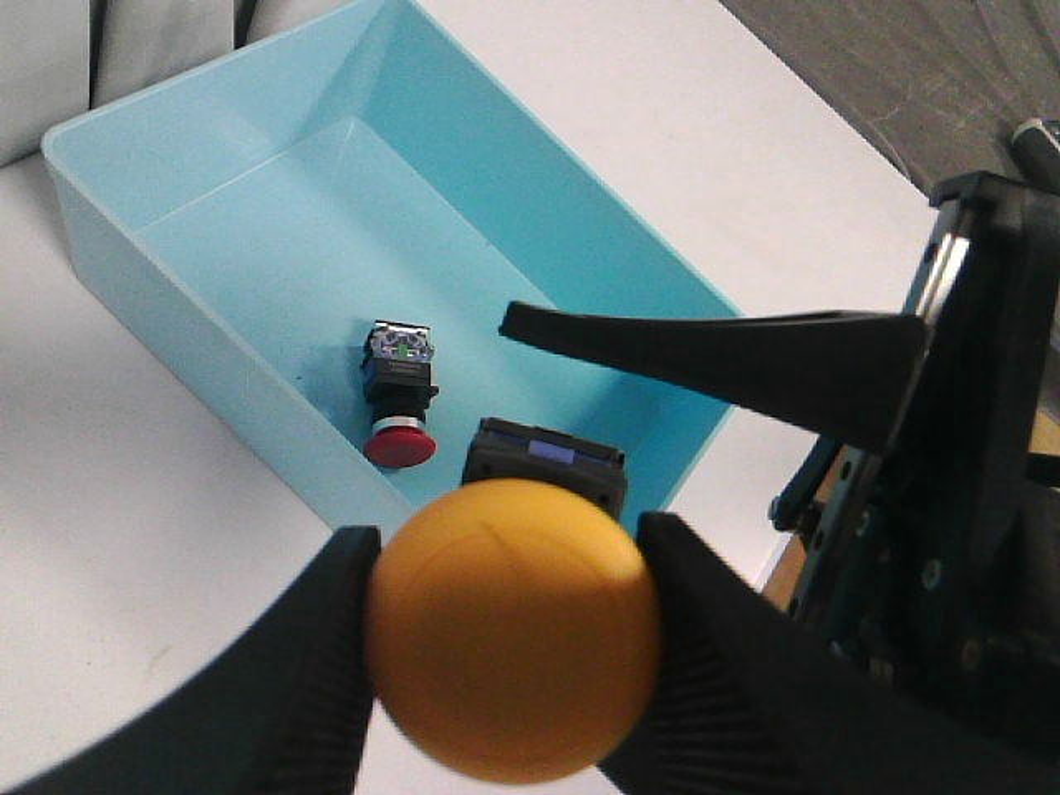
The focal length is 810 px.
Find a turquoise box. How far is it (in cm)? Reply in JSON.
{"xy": [217, 249], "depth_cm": 47.2}
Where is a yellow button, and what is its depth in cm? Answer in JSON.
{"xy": [515, 630], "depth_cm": 9.7}
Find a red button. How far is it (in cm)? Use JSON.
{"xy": [401, 434], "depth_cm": 43.0}
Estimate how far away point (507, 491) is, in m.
0.106
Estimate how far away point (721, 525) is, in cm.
54.6
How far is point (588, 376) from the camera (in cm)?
54.4
